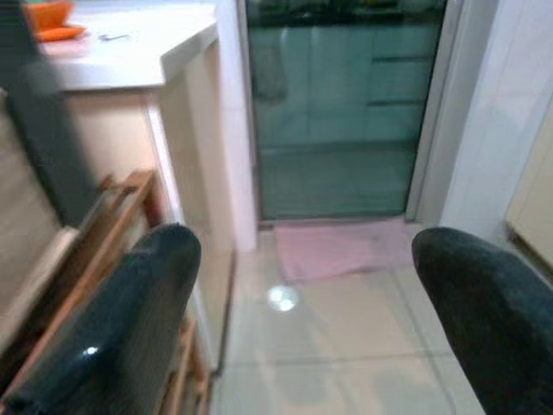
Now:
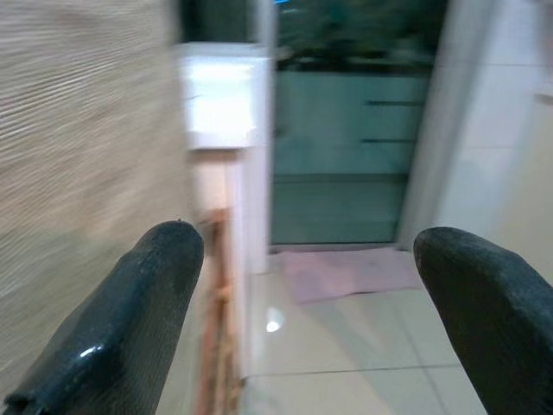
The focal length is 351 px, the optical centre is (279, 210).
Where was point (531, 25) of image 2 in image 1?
out of view
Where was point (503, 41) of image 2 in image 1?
out of view
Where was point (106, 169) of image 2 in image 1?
out of view
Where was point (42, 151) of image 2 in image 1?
out of view
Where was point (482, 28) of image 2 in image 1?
out of view
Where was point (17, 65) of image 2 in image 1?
out of view
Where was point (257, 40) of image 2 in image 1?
out of view
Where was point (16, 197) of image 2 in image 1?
out of view
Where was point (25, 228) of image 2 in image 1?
out of view
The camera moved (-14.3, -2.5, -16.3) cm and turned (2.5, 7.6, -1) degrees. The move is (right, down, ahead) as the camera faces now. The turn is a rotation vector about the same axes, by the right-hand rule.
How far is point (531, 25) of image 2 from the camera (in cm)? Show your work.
In image 1: out of view, so can't triangulate
Depth by eye ≈ 100.4 cm
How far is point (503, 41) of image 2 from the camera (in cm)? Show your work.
In image 1: out of view, so can't triangulate
Depth by eye ≈ 102.3 cm
